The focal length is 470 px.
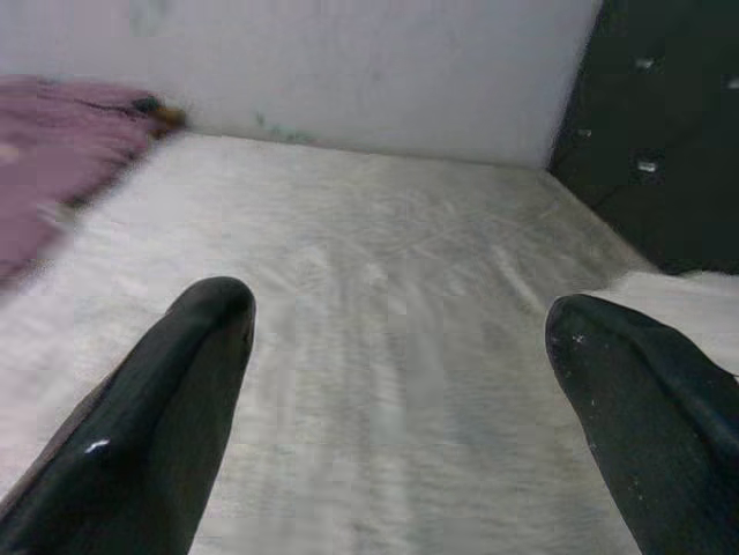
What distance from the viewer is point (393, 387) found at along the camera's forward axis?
0.562 m

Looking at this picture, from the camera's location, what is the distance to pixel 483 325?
0.695 metres

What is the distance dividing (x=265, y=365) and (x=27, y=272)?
15.22 inches

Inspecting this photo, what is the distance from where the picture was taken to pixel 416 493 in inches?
17.67

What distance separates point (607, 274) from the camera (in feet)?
2.890

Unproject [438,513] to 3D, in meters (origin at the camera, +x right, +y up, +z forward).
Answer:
(0.061, -0.219, 0.435)

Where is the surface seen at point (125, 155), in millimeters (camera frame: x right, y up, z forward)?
(-524, 259, 993)

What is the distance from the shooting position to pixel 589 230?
40.82 inches

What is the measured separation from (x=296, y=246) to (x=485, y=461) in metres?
0.476

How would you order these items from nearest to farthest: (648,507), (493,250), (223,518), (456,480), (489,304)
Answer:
1. (648,507)
2. (223,518)
3. (456,480)
4. (489,304)
5. (493,250)

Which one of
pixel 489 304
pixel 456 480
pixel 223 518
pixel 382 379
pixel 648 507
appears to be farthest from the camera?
pixel 489 304

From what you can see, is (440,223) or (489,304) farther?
(440,223)

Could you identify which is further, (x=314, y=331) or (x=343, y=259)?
(x=343, y=259)

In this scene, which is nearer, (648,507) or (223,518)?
(648,507)

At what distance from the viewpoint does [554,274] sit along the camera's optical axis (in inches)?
33.65

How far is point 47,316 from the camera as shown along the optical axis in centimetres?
59.2

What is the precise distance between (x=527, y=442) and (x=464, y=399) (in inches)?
3.28

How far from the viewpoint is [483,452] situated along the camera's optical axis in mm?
501

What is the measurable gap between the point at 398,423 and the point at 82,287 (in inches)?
18.61

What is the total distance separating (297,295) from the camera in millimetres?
695

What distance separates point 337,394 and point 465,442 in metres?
0.151

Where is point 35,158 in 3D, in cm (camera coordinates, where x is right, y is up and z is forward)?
(-65.1, 22.9, 90.5)

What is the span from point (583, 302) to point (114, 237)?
82.4cm
